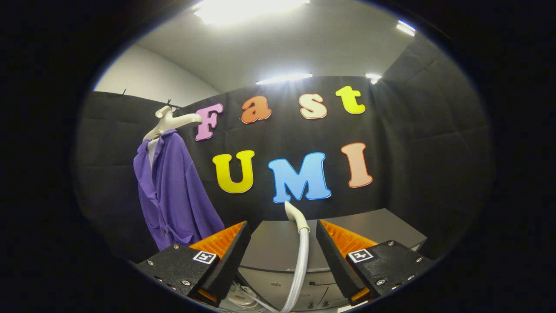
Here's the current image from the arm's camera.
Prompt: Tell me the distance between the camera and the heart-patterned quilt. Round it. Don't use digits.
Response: Not in view.

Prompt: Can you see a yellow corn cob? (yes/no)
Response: No.

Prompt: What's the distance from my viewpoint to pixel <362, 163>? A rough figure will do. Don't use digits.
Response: Seven hundred millimetres.

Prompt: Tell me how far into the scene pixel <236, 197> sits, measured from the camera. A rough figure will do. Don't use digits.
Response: Eight hundred ninety-two millimetres.

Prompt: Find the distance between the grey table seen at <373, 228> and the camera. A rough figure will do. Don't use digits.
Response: Three hundred twenty-three millimetres.

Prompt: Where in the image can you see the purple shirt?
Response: <173, 191>

